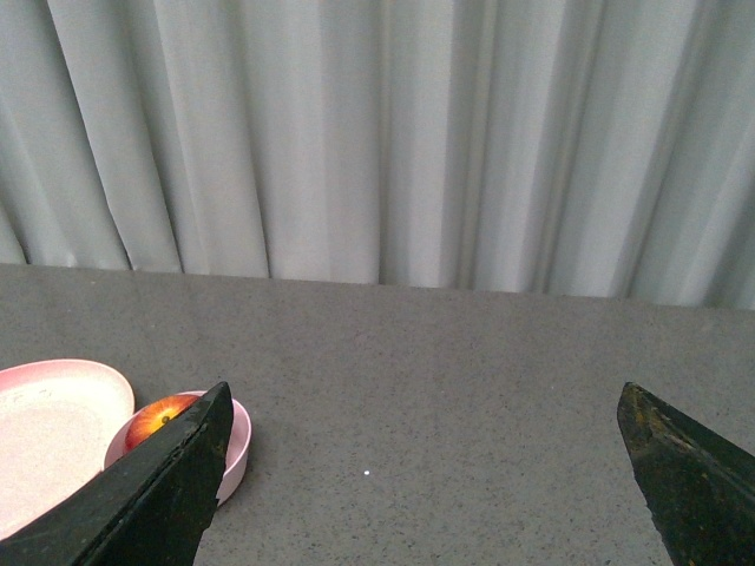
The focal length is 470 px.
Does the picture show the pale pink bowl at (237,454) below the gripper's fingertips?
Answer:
yes
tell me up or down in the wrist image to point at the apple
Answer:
down
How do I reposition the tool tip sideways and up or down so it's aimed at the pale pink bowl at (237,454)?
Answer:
left by 5 inches, down by 11 inches
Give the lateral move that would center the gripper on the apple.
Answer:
left by 8 inches
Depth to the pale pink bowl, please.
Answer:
approximately 16 inches
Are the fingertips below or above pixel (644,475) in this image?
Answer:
above
